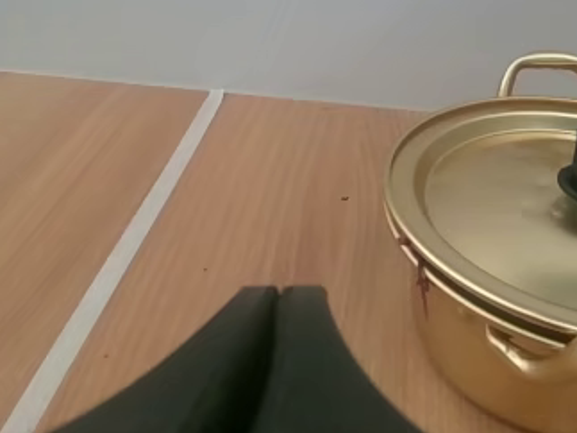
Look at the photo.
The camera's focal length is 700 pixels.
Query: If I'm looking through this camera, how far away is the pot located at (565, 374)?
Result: 21.4cm or so.
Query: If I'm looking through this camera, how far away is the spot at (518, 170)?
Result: 29.2cm or so.
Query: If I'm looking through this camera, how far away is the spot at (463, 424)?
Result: 27.5cm or so.
